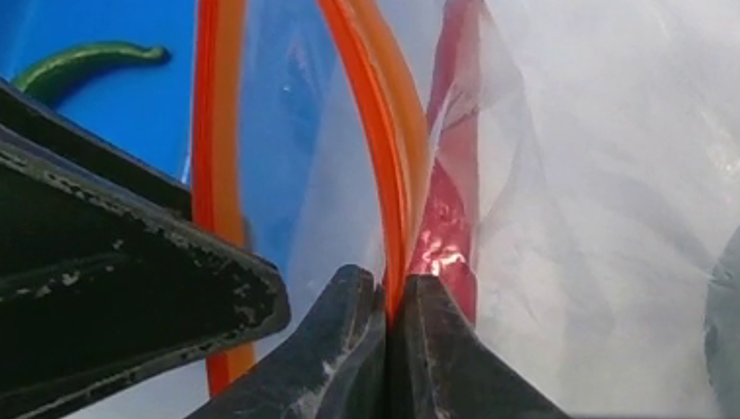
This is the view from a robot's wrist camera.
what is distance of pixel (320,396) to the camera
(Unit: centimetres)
9.0 centimetres
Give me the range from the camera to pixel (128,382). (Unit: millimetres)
162 millimetres
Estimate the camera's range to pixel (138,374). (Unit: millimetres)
163 millimetres
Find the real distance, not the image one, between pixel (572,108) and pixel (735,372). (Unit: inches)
5.4 inches
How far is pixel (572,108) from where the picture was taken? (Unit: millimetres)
389 millimetres
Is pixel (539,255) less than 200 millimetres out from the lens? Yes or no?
no
